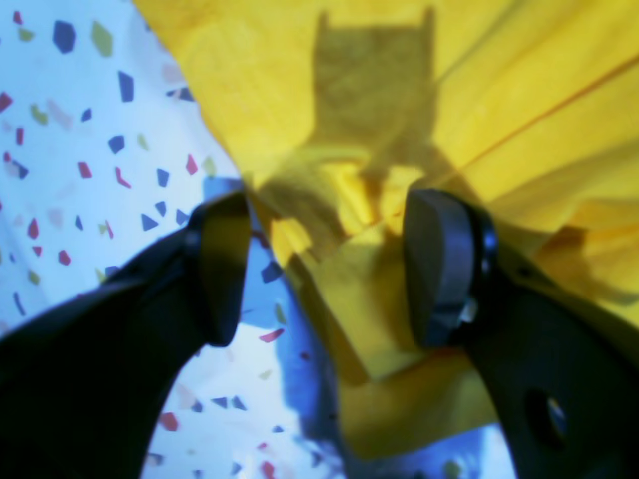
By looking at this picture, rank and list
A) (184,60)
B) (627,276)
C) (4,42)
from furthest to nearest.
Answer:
(4,42)
(184,60)
(627,276)

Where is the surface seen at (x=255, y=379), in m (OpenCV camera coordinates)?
(-0.029, 0.064, 0.165)

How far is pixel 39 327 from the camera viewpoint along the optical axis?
0.195 ft

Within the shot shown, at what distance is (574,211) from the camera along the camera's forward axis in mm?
93

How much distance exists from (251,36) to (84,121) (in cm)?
10.0

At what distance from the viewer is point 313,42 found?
114mm

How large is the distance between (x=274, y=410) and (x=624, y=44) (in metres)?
0.176

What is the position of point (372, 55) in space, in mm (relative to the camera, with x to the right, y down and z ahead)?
(16, -55, 109)

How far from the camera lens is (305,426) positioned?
0.520ft

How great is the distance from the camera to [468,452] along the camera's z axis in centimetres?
13.3

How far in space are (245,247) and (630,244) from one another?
111 millimetres

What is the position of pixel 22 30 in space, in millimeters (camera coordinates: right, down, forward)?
(-139, -98, 173)

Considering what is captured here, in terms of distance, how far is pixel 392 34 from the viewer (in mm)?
105

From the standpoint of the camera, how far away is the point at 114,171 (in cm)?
17.0

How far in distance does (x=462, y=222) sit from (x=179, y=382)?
16.8 centimetres

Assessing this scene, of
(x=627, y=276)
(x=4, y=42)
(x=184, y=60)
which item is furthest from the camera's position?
(x=4, y=42)

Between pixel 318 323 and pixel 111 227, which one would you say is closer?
pixel 318 323

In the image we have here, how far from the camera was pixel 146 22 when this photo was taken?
0.144m

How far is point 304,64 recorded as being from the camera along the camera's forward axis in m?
0.117

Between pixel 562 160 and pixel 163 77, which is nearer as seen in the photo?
pixel 562 160

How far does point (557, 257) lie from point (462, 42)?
6.5cm

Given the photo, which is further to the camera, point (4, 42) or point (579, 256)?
point (4, 42)

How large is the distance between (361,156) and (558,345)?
0.253ft
